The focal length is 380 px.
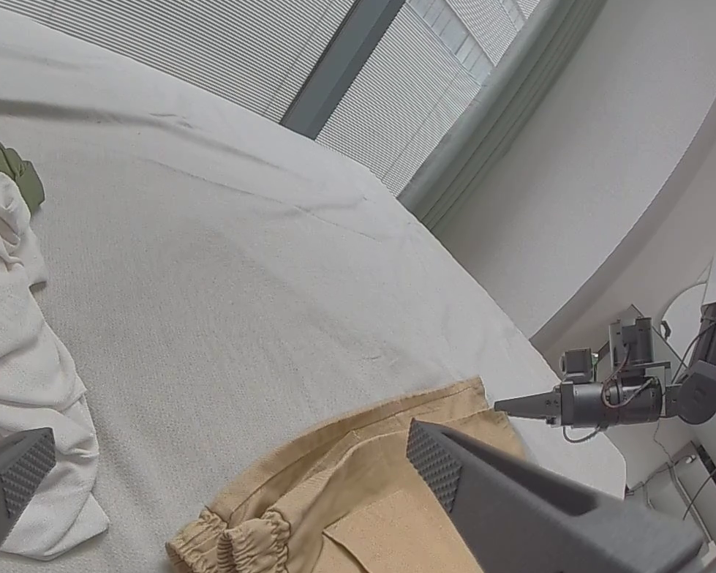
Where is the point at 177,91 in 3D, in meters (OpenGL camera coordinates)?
(-0.419, 0.482, -0.779)

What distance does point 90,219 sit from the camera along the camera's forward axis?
0.278 metres

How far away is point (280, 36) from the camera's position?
45.67 inches

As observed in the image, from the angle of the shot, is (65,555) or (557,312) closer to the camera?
(65,555)

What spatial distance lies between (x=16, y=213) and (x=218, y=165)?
41.5 centimetres

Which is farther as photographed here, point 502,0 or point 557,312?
point 557,312

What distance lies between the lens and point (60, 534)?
0.404 feet

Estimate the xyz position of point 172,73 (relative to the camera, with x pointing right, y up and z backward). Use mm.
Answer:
(-561, 694, -1000)

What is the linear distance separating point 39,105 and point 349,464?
508 mm

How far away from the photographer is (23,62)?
36.9cm

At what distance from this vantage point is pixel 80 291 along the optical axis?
22.5cm

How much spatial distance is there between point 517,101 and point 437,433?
2.146 meters

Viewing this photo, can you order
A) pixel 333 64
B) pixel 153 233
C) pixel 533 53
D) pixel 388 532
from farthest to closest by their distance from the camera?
pixel 533 53 → pixel 333 64 → pixel 153 233 → pixel 388 532

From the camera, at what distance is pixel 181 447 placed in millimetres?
212

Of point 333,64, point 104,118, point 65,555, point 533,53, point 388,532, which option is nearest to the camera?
point 65,555

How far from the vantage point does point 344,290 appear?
1.765 ft

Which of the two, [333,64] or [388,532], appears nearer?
[388,532]

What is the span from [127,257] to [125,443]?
6.66 inches

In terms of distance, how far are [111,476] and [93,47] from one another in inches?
38.69

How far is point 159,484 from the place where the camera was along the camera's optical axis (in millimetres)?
185

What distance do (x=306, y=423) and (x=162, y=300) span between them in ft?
0.517

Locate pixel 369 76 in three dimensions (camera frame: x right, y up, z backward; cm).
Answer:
(8.6, 80.7, -138.7)

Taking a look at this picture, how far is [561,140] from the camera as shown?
1.906 metres
